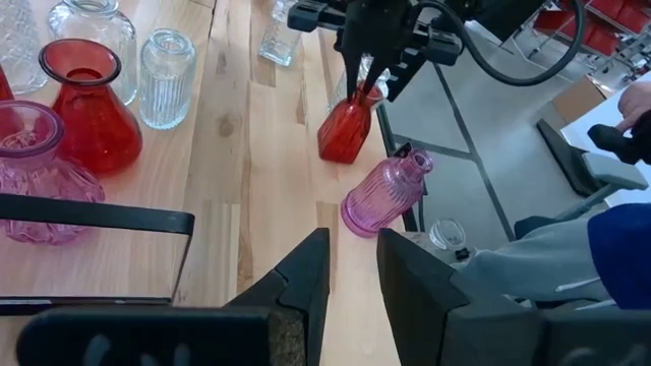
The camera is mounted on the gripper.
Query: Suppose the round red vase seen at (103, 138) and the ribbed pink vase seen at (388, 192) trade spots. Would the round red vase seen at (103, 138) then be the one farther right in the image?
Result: Yes.
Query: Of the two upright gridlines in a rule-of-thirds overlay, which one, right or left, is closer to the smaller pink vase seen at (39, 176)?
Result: Left.
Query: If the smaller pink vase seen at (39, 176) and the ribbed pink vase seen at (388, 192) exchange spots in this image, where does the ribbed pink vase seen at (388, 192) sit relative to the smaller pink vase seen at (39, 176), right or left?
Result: Left.
